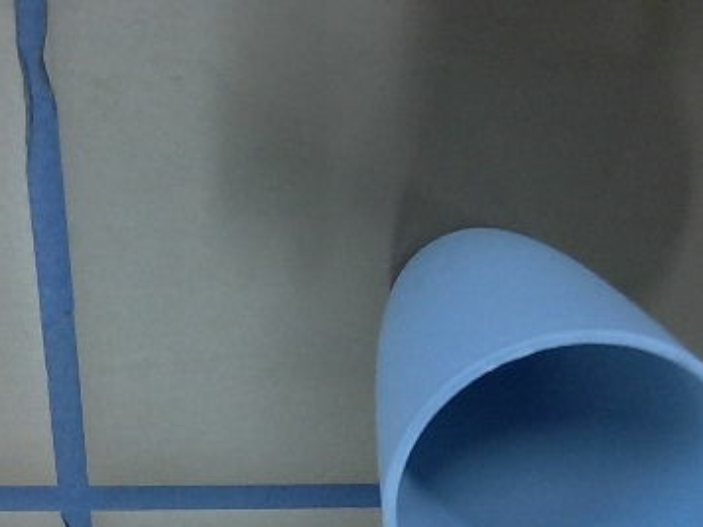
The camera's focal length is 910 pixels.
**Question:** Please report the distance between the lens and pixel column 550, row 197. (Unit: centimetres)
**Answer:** 26 cm.

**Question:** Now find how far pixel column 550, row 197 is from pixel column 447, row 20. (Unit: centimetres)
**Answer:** 6 cm.

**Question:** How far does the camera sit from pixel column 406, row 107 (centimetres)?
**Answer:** 25 cm.

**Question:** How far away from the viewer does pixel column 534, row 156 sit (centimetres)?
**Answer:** 26 cm.

